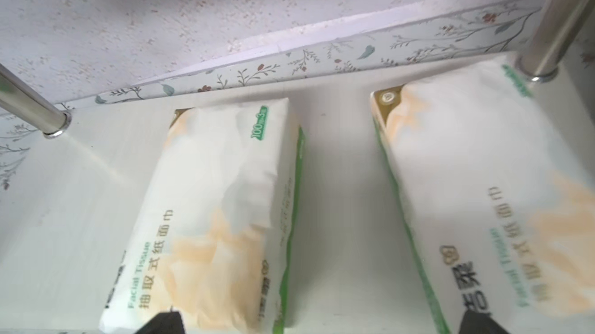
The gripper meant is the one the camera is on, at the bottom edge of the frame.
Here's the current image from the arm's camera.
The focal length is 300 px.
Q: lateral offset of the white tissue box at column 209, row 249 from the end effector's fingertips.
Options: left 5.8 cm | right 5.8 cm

left 5.8 cm

